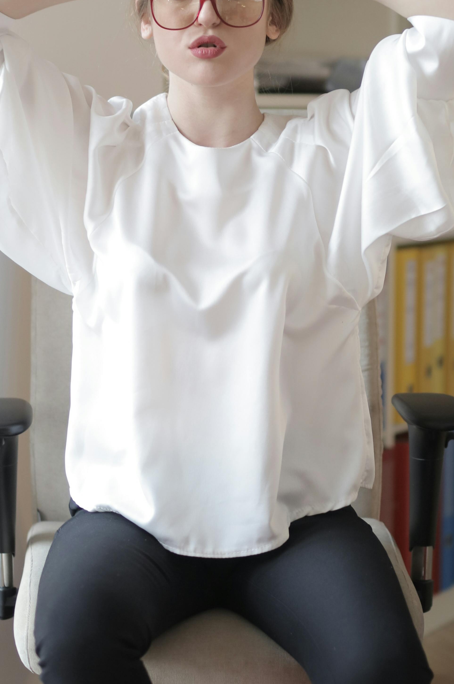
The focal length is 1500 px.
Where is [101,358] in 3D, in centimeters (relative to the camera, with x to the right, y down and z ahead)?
(-15, 2, 183)

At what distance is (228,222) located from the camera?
182 cm

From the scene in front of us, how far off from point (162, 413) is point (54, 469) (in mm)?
362

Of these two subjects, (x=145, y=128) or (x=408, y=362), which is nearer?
(x=145, y=128)

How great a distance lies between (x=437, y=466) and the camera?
199 centimetres

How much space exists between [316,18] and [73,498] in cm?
139

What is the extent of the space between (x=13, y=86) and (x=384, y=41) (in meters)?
0.46

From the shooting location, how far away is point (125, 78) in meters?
2.31

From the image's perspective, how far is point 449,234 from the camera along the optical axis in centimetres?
314

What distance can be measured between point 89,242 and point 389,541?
0.55m

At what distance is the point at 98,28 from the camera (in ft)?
7.39

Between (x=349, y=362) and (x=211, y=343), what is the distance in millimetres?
187

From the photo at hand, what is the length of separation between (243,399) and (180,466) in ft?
0.36

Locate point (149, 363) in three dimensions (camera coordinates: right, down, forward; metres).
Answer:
(-0.09, 0.02, 1.77)

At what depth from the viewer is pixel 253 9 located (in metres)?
1.82

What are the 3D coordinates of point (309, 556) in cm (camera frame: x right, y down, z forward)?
(10, 25, 177)

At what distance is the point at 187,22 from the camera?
5.94 feet

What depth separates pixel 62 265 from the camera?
1.88m

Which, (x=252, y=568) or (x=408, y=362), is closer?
(x=252, y=568)

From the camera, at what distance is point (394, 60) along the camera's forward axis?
1.79 metres

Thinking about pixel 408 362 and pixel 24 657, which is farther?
pixel 408 362
